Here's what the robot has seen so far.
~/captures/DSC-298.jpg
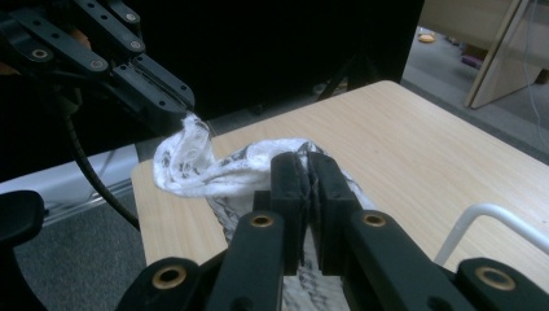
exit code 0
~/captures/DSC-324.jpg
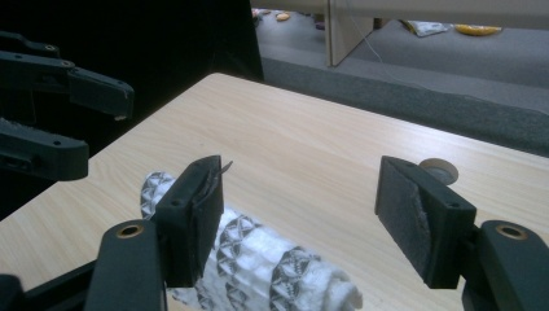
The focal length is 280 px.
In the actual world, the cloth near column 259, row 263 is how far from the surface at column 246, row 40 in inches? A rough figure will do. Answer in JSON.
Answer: {"result_in": 55}
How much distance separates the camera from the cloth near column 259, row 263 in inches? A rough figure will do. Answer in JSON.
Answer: {"result_in": 5}
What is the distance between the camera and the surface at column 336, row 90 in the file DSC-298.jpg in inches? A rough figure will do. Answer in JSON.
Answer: {"result_in": 66}
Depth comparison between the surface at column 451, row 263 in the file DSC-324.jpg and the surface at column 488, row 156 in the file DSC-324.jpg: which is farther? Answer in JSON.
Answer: {"result": "surface at column 488, row 156 in the file DSC-324.jpg"}
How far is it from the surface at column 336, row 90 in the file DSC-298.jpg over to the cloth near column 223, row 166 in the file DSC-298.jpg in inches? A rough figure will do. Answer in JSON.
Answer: {"result_in": 65}
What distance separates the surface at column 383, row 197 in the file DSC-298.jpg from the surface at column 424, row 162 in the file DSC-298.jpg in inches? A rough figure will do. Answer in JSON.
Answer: {"result_in": 4}
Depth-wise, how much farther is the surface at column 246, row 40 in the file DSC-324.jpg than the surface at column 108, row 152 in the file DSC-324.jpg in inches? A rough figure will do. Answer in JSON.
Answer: {"result_in": 33}
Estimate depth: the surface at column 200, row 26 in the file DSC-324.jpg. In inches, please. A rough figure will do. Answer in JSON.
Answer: {"result_in": 55}
